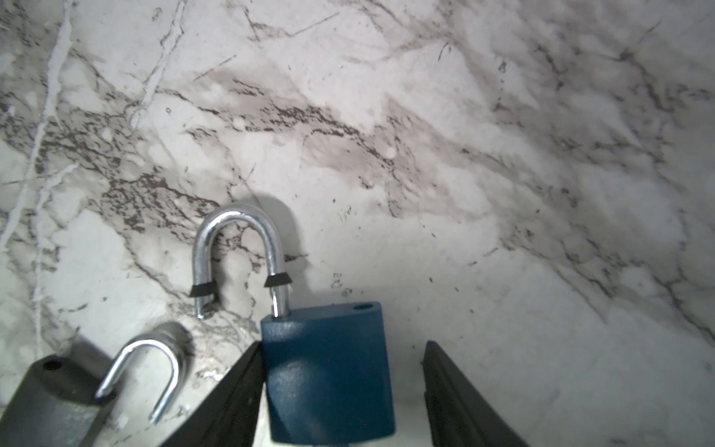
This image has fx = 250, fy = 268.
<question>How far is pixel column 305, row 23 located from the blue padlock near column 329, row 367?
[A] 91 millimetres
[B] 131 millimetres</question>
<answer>[B] 131 millimetres</answer>
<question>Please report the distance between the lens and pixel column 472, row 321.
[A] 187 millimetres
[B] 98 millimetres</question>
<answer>[B] 98 millimetres</answer>
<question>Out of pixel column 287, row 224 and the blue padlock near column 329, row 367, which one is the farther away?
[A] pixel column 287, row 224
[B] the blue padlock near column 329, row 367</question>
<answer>[A] pixel column 287, row 224</answer>
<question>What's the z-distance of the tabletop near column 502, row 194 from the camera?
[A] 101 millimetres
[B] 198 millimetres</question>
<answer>[A] 101 millimetres</answer>
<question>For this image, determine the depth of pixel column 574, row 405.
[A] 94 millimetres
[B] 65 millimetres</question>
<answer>[A] 94 millimetres</answer>
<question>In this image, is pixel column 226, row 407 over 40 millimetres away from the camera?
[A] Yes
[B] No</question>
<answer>[A] Yes</answer>
